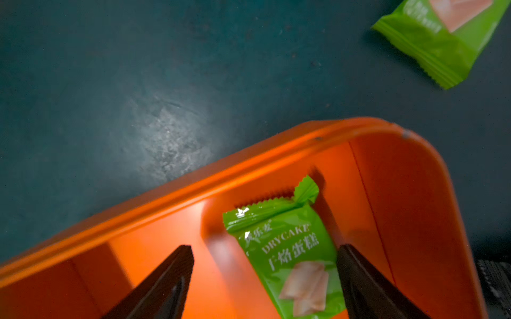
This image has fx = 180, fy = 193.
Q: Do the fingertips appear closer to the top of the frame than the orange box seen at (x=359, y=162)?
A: no
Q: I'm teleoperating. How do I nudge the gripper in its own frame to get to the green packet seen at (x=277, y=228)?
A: right by 11 mm; up by 13 mm; forward by 8 mm
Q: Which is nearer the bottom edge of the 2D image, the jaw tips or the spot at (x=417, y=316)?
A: the spot at (x=417, y=316)
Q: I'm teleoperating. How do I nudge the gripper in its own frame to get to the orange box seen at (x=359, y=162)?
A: right by 60 mm; up by 38 mm; forward by 32 mm
